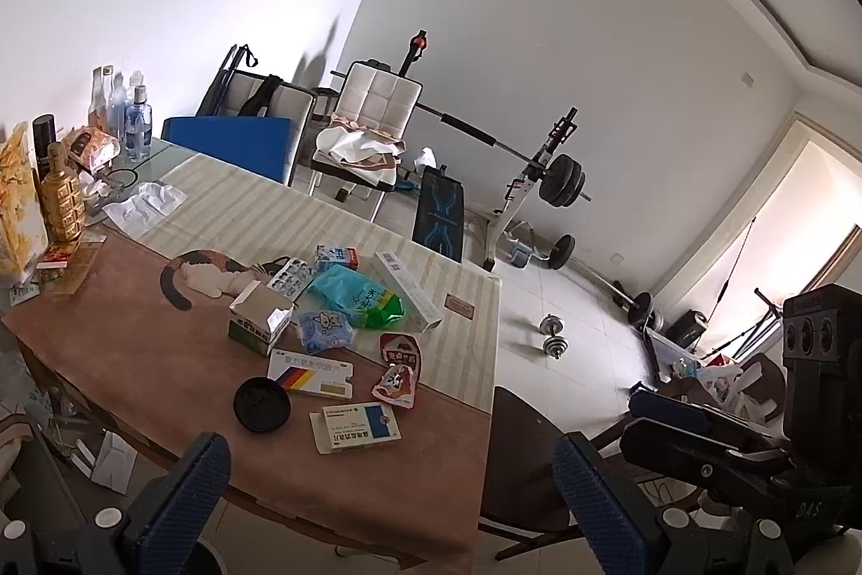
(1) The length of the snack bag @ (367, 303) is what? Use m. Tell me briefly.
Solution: 0.180 meters, roughly.
